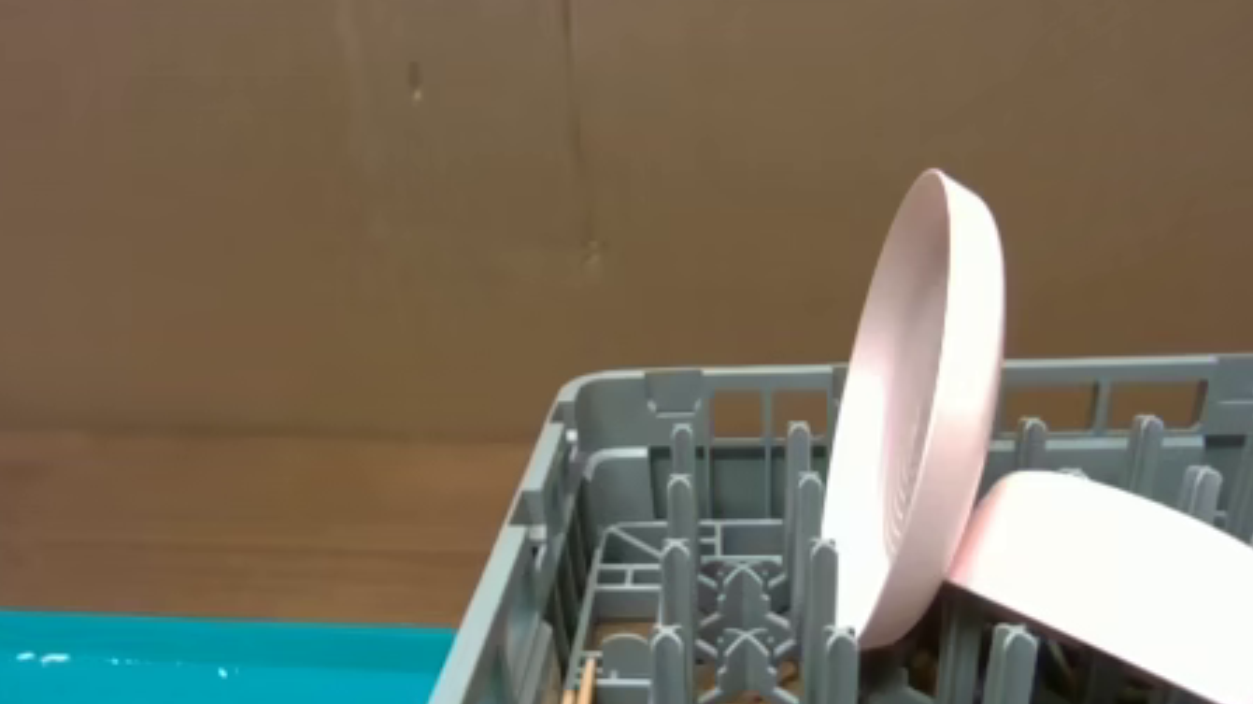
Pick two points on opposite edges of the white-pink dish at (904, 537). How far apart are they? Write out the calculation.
Physical size ≈ 15.9 cm
Edge pixels: (867, 647), (964, 189)
Size in pixels = sqrt((964 - 867)^2 + (647 - 189)^2) = 468 px
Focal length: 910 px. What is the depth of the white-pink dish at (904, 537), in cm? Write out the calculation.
Distance from the camera = focal length * physical size / size in pixels = 910 * 15.9 / 468 = 30.9 cm
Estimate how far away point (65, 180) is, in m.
0.63
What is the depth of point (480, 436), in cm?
66.2
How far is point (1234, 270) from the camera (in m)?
0.56
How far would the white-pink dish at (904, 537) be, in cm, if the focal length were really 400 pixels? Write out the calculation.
Distance from the camera = focal length * physical size / size in pixels = 400 * 15.9 / 468 = 13.6 cm
